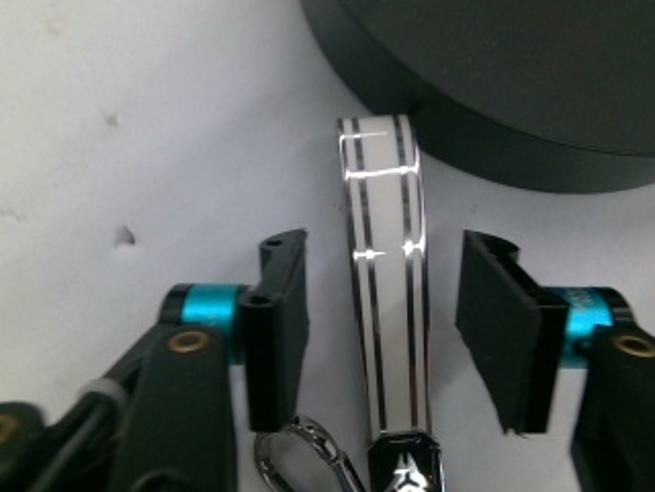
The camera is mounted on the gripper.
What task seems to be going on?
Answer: Grasping a white strap-like keychain
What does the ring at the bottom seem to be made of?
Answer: It seems to be made of shiny metal.
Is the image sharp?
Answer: No, the image is somewhat soft and grainy, especially near the bottom corners.
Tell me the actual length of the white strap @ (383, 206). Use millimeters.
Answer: 69
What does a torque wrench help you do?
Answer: It helps you tighten a bolt to a chosen torque.
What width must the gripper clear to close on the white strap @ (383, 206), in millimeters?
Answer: 15
